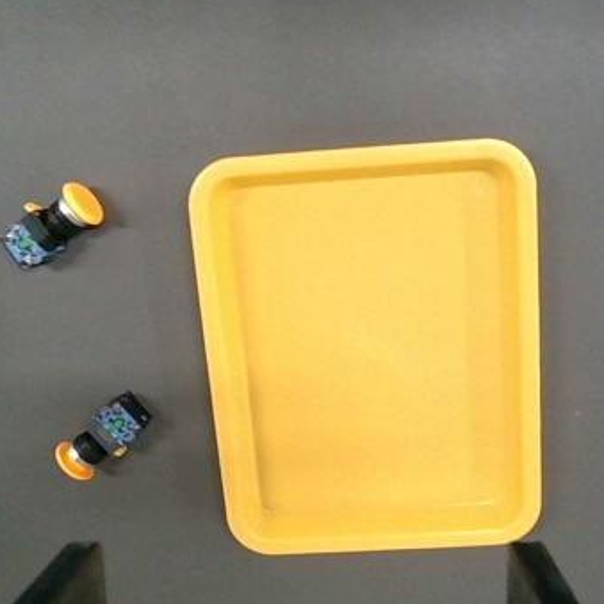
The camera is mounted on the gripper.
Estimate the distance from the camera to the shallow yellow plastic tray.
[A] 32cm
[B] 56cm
B

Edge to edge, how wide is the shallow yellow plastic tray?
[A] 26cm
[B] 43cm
A

